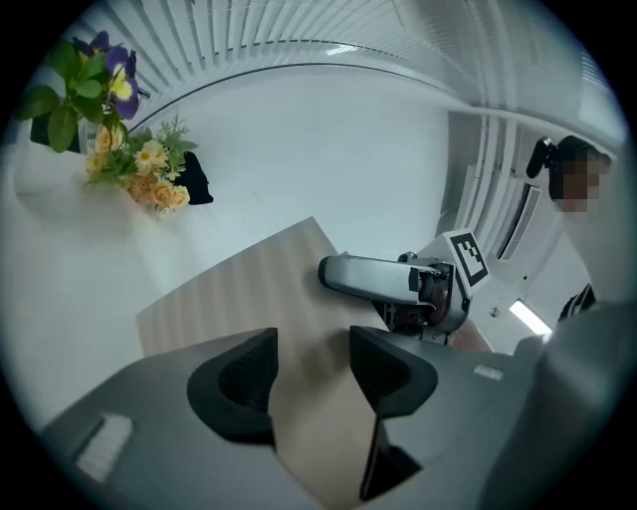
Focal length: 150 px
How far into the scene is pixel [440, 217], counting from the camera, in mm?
It's 1477mm away.

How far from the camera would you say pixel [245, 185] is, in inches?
20.6in or so.

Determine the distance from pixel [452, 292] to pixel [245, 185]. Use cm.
My estimate is 65.5cm.

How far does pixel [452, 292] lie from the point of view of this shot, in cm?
It's 10.2cm away.

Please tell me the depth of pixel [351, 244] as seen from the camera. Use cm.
The depth is 97.1cm.

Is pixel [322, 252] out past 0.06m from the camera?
yes

